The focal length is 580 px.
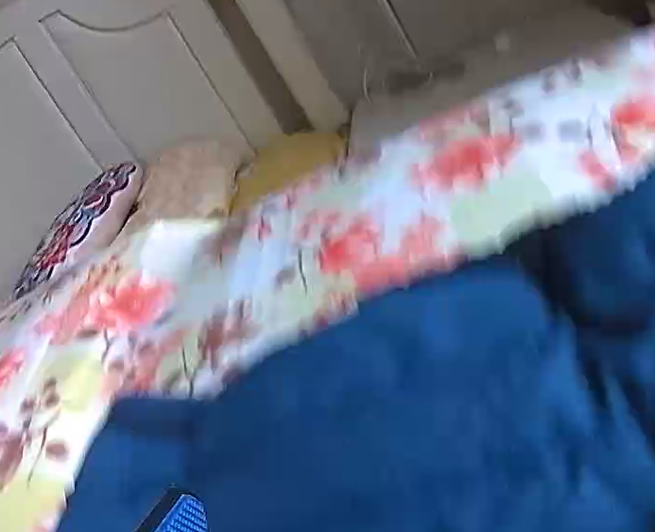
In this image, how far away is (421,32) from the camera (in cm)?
104.8

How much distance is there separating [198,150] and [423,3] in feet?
1.658

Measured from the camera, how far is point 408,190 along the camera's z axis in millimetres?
381

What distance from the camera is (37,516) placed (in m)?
0.307

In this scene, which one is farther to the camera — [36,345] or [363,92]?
[363,92]

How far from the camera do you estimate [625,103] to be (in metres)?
0.330

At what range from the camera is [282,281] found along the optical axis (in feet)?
1.238

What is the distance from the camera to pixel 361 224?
14.90 inches

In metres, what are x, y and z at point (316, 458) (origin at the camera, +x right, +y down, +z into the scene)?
(-0.004, 0.057, 0.170)

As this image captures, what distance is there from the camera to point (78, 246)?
90.6 cm

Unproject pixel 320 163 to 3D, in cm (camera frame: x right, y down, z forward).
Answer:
(-1.4, -17.2, 97.3)

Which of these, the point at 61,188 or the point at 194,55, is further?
the point at 61,188

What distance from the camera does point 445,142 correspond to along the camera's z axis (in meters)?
0.409

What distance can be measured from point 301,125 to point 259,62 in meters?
0.153

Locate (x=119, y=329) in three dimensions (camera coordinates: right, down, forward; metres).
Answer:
(-0.167, 0.046, 0.444)

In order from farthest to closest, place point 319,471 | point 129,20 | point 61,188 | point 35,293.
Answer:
1. point 61,188
2. point 129,20
3. point 35,293
4. point 319,471

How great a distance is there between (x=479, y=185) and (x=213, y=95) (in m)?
0.884

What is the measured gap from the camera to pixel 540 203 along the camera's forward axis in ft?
0.966

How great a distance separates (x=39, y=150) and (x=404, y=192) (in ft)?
3.551

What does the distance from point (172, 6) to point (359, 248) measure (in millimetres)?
881

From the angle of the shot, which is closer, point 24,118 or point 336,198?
point 336,198

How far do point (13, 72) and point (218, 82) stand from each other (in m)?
0.472

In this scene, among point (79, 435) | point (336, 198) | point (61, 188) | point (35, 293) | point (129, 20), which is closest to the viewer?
point (79, 435)
